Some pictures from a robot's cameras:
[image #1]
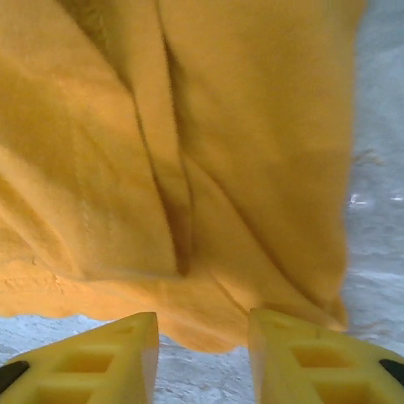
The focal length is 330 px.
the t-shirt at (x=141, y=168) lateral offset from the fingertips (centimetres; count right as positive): -2
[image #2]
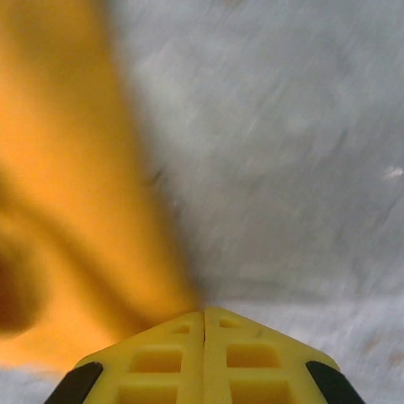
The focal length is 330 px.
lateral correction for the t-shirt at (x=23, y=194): left
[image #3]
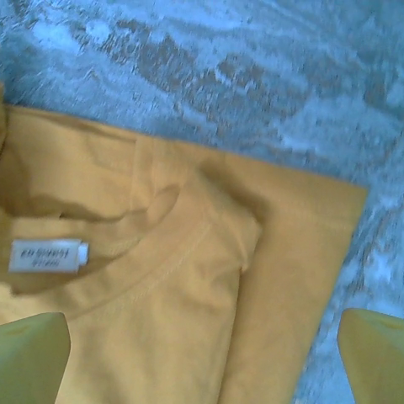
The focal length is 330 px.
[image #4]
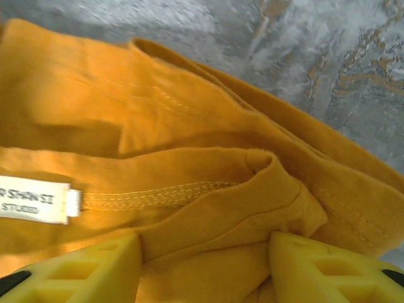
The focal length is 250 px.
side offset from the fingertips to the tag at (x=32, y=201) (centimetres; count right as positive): -7
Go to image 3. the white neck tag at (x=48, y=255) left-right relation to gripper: left
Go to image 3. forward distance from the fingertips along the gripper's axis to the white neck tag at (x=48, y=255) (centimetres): 8
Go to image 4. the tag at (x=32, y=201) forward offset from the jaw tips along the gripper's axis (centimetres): 1
